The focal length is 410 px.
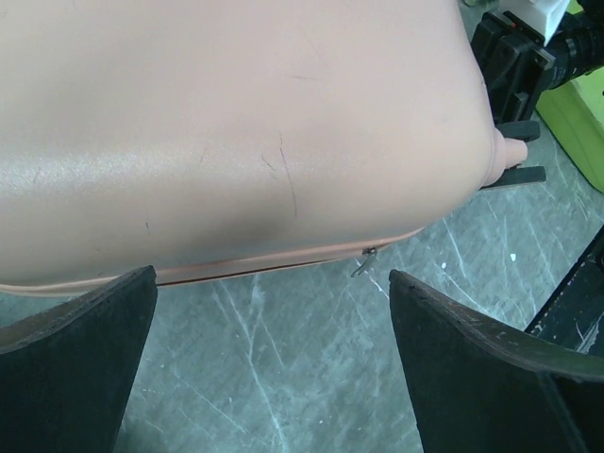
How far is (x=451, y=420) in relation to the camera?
0.310 feet

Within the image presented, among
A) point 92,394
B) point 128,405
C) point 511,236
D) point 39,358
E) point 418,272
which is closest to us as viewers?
point 39,358

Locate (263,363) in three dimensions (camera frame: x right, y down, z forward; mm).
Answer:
(-40, 143, 421)

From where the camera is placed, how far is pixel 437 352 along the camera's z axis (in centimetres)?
10.3

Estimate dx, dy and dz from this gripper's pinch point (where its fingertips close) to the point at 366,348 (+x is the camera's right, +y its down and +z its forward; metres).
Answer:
(0.084, 0.118, 0.308)

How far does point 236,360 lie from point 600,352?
18.75 inches

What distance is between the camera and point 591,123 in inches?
21.11

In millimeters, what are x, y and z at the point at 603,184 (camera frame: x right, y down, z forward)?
(423, -59, 583)

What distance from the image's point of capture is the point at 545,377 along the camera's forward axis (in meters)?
0.061

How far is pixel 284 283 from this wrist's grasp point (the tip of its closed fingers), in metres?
0.299

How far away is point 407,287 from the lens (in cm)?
12.8

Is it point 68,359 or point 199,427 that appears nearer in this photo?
point 68,359

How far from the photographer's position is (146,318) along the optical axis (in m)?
0.141

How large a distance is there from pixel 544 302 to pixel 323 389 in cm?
32.0

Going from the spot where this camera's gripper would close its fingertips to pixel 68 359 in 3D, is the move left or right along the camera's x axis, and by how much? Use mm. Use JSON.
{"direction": "left", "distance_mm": 41}

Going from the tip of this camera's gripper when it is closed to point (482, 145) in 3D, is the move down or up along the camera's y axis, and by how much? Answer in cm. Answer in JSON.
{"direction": "up", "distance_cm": 6.8}

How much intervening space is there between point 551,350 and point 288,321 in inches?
14.62

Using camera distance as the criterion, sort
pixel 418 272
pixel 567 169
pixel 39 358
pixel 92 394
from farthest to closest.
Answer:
pixel 567 169 > pixel 418 272 > pixel 92 394 > pixel 39 358

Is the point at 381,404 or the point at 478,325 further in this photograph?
the point at 381,404

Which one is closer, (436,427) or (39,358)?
(39,358)

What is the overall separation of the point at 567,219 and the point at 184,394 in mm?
550

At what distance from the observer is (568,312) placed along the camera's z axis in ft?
1.787

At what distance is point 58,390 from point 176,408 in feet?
1.120

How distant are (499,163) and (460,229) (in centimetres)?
25.7

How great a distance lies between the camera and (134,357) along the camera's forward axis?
12.9 centimetres

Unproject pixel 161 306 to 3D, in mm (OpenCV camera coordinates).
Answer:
(-141, 80, 404)

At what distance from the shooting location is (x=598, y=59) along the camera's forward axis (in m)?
0.377
